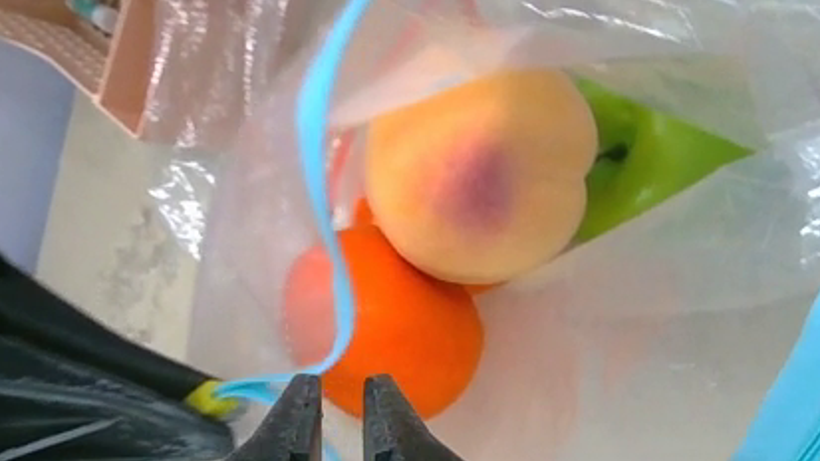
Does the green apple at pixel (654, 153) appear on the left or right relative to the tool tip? right
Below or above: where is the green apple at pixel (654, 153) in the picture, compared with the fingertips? above
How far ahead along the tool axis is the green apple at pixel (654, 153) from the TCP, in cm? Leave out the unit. 13
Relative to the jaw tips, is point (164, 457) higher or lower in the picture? lower
